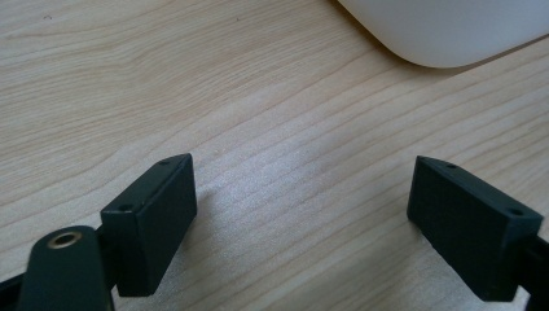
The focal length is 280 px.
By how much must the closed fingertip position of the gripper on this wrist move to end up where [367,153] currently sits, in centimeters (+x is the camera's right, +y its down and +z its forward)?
(2.9, -0.8, 0.3)

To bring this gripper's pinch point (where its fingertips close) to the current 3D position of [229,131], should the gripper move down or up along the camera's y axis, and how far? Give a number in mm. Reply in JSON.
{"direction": "up", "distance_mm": 18}

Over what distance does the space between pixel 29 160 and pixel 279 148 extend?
102mm

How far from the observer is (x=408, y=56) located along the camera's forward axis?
12.7cm

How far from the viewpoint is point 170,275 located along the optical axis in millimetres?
96

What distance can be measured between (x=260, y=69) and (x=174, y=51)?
46 mm

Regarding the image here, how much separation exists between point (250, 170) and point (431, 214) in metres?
0.07

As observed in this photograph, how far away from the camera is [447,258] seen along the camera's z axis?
0.237 feet

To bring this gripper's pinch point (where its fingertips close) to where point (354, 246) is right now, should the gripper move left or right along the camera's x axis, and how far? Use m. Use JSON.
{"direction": "right", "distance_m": 0.019}

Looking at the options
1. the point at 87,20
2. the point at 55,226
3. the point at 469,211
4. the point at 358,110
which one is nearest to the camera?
the point at 469,211

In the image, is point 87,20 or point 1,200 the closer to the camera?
point 1,200

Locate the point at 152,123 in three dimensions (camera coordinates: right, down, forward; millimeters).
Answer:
(-54, -14, 123)

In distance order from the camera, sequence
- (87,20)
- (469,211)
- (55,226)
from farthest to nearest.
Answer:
(87,20) > (55,226) > (469,211)

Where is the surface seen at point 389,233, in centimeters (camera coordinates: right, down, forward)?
(4.2, 2.8, 10.2)

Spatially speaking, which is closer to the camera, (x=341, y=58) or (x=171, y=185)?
(x=171, y=185)

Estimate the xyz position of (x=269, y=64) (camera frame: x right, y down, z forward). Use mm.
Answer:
(-2, -45, 139)

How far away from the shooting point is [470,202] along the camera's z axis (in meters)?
0.06

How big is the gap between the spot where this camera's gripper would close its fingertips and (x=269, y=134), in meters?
0.02

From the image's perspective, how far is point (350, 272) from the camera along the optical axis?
96 millimetres

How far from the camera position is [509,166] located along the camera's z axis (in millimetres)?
113

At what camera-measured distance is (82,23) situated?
0.15m

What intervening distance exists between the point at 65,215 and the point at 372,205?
0.12 meters

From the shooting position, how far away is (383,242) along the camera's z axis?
0.329 ft

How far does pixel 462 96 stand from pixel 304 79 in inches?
2.90

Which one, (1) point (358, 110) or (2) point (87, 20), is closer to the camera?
(1) point (358, 110)

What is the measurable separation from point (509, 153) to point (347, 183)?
0.07 meters

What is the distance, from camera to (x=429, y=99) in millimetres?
129
